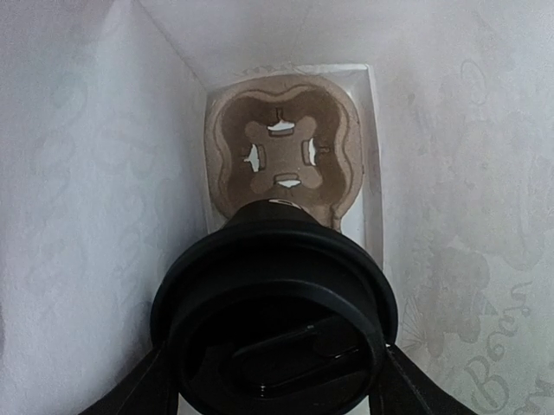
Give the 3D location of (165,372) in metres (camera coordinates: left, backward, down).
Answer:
(0.030, -0.073, 0.048)

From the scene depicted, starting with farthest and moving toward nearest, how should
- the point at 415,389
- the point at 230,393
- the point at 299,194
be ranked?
the point at 299,194 → the point at 230,393 → the point at 415,389

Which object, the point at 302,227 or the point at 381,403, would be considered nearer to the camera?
the point at 381,403

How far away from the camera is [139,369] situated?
6.8 cm

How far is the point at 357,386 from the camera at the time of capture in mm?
80

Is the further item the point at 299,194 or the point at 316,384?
the point at 299,194

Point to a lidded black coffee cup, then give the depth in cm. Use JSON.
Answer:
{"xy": [273, 303], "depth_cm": 7.7}

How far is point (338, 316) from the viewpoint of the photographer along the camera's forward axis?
3.00 inches

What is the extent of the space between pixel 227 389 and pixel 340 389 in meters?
0.035

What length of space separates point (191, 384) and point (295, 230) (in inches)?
2.28

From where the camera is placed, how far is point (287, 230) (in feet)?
0.274

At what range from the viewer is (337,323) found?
7.7 centimetres

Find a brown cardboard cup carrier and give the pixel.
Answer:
[281,151]

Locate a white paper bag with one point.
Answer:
(86, 173)

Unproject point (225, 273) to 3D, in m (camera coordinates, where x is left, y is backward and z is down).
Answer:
(0.012, -0.078, 0.018)

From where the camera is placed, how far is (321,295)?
2.87 inches

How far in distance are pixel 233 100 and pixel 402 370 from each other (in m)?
0.171

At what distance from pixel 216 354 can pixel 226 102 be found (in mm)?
152

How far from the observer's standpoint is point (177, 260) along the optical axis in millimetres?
86

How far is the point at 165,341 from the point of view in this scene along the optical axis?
84 millimetres
